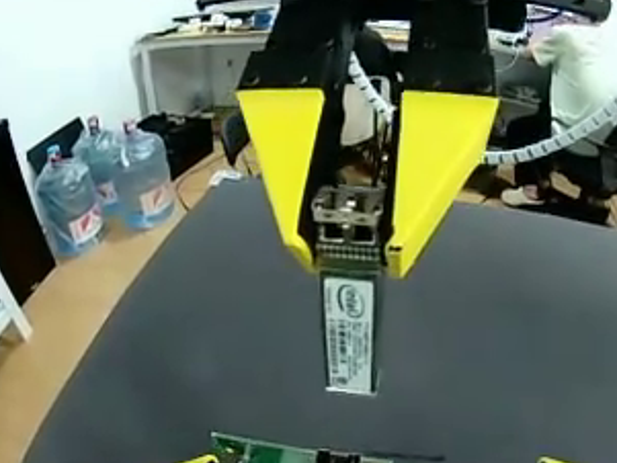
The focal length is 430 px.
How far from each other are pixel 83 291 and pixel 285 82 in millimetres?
1738

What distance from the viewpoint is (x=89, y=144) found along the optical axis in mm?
1871

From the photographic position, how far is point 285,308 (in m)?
0.400

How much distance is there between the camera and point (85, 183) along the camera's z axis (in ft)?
5.647

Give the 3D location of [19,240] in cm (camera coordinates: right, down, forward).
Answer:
(-121.3, -2.1, 151.3)

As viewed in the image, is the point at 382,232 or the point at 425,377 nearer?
the point at 382,232

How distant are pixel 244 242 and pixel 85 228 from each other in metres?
1.593

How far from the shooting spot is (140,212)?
6.182ft

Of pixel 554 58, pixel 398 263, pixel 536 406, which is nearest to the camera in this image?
pixel 398 263

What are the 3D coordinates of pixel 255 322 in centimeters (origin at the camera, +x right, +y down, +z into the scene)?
(-5.0, 8.2, 38.6)

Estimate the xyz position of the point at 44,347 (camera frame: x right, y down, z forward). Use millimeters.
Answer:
(-999, 371, 1345)

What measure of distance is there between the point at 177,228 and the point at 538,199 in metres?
1.922

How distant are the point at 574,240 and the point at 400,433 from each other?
1.210 feet

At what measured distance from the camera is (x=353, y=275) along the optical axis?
0.115 m

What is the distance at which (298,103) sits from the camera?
0.129 meters

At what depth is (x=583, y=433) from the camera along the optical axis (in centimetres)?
26.4

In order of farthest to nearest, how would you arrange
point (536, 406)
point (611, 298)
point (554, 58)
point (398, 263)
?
point (554, 58) → point (611, 298) → point (536, 406) → point (398, 263)

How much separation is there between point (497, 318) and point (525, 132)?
72.29 inches

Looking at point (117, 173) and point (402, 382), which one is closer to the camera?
point (402, 382)

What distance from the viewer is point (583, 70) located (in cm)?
145.7

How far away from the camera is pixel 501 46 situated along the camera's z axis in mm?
2014
